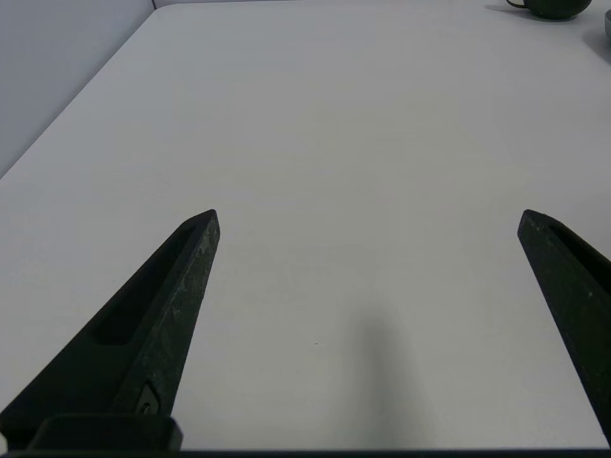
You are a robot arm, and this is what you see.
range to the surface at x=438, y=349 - 0.18 metres.
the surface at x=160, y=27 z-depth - 0.52 metres.
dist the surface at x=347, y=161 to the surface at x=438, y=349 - 0.15 metres.
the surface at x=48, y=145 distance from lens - 0.34 metres.
